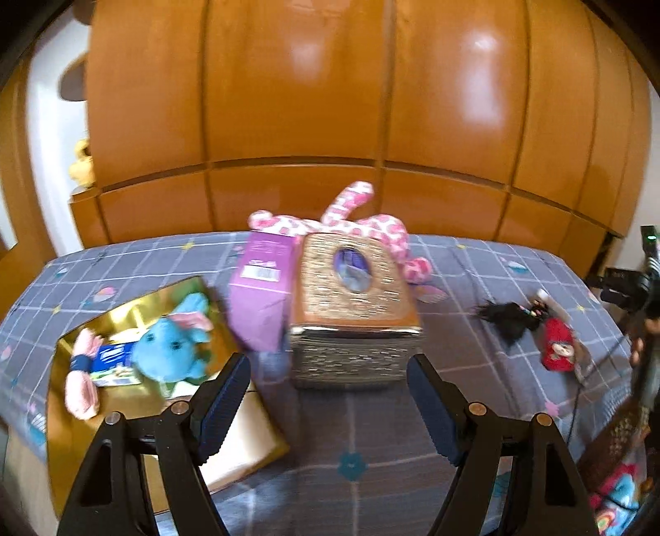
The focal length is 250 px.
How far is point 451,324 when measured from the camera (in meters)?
0.355

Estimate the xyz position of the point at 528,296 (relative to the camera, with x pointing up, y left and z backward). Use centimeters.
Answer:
(-2.2, -43.0, -41.8)

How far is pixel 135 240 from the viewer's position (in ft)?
1.744

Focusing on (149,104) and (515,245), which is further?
(515,245)

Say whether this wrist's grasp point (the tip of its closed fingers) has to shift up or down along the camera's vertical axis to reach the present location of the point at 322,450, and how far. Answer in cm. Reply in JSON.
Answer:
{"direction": "down", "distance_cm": 12.1}

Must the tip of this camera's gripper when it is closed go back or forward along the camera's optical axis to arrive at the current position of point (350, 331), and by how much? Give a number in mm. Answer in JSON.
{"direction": "forward", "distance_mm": 73}

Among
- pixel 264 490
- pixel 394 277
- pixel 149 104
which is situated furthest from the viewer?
pixel 149 104

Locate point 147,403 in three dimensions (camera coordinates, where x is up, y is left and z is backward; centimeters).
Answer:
(-13.6, 20.8, -21.7)

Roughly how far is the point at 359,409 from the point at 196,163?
1.879 ft

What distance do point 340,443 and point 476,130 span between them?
2.208 ft

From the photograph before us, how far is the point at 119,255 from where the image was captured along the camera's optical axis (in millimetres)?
477

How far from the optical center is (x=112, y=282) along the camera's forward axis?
1.303ft

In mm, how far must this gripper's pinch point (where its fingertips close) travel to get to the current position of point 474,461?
93

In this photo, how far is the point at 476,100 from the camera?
399mm

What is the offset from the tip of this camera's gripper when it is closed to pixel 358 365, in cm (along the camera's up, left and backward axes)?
(-3.8, -2.9, -9.5)

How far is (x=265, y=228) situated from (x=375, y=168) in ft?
1.023

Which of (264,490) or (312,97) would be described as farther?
(312,97)

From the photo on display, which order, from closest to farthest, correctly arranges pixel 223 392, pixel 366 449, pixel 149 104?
pixel 223 392 < pixel 366 449 < pixel 149 104

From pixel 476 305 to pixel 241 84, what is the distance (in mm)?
625

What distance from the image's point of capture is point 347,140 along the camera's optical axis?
47.5cm

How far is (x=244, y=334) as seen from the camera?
0.902ft

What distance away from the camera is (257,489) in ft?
0.556

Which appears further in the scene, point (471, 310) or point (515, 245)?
point (515, 245)

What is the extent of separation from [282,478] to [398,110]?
2.082 feet

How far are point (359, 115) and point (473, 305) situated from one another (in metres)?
0.435

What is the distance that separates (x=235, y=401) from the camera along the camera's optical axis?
88 mm

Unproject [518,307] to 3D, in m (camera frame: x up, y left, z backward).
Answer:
(-0.038, -0.339, -0.357)
